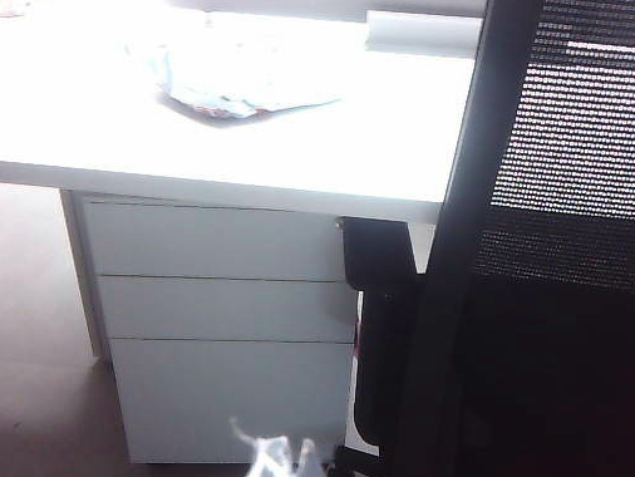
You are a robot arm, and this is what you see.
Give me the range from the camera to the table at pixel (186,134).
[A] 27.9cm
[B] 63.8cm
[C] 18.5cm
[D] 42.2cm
[B] 63.8cm
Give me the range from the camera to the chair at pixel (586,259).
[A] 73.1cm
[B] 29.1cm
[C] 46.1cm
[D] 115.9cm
[C] 46.1cm
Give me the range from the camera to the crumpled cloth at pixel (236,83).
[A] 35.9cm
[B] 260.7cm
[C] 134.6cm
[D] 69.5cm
[D] 69.5cm
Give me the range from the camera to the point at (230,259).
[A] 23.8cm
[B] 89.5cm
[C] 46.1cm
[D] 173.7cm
[B] 89.5cm
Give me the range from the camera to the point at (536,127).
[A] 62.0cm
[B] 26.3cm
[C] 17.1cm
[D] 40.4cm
[D] 40.4cm
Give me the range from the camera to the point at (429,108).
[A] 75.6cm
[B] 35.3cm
[A] 75.6cm
